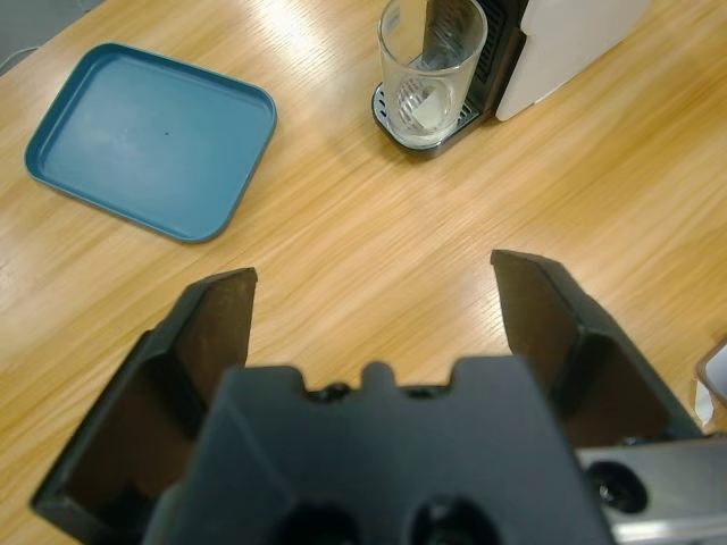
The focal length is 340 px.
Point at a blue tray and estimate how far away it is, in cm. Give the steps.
Pixel: (155, 139)
Endpoints: (119, 215), (181, 62)
Apparent size = sqrt((181 - 119)**2 + (215 - 62)**2) = 165 px
Physical size ~ 17.2 cm
Depth = focal length * physical size / apparent size = 340 * 17.2 / 165 = 35.4 cm
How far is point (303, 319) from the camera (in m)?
0.304
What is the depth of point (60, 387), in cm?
30.3
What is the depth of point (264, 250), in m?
0.317
